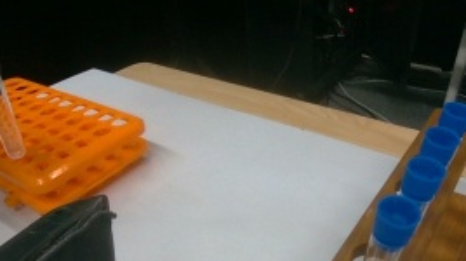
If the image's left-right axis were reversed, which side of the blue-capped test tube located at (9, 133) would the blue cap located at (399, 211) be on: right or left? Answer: left
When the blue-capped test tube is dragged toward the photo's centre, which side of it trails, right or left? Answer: left
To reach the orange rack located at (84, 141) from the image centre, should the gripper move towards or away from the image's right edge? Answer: away from
